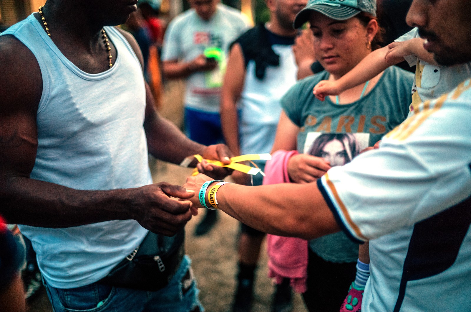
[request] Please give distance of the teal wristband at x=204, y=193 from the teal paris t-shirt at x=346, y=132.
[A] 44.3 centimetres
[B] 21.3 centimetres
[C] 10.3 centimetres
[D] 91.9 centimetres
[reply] A
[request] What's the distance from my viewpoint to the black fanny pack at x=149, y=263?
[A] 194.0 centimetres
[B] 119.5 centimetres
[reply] B
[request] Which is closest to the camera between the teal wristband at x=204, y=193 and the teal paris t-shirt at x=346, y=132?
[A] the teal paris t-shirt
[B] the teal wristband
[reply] B
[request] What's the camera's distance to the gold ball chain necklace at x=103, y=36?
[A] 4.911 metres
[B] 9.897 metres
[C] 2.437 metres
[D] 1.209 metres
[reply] D
